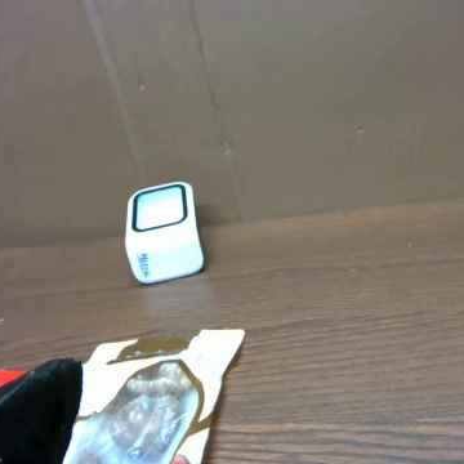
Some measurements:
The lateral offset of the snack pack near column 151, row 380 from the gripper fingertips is 10 centimeters to the left.
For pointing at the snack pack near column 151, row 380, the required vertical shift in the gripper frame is down.
